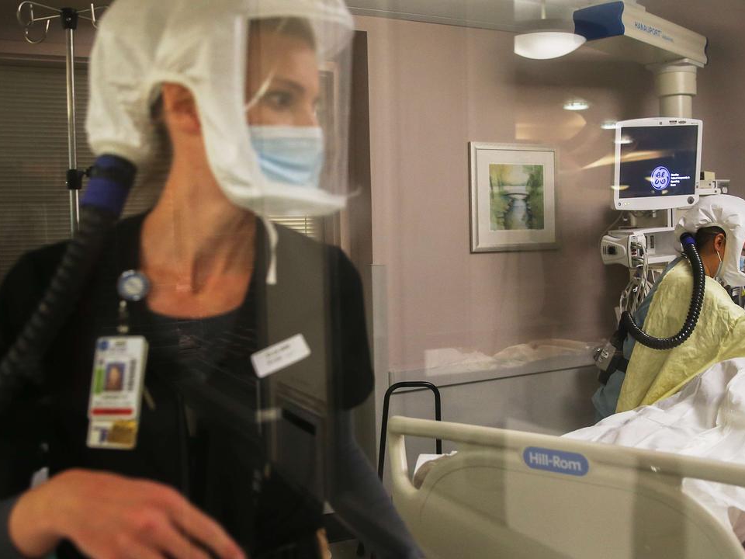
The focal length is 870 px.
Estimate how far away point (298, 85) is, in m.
0.905
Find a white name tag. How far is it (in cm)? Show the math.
Position in the image: (280, 355)
Edges: (254, 367), (306, 343)
Span in pixels = √((306 - 254)² + (367 - 343)²) = 57 px
Real span ≈ 6.1 cm
Depth = focal length · real span / span in pixels = 870 · 6.1 / 57 = 93.1 cm
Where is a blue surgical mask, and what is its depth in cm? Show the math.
Position in the image: (289, 153)
Edges: (251, 137), (322, 167)
Span in pixels = √((322 - 251)² + (167 - 137)²) = 77 px
Real span ≈ 7.9 cm
Depth = focal length · real span / span in pixels = 870 · 7.9 / 77 = 89.3 cm
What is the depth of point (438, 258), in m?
1.269
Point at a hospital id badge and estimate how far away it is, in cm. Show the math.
Position in the image: (116, 392)
Edges: (109, 448), (124, 336)
Span in pixels = √((124 - 109)² + (448 - 336)²) = 113 px
Real span ≈ 10.9 cm
Depth = focal length · real span / span in pixels = 870 · 10.9 / 113 = 83.9 cm
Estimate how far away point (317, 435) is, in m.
0.973
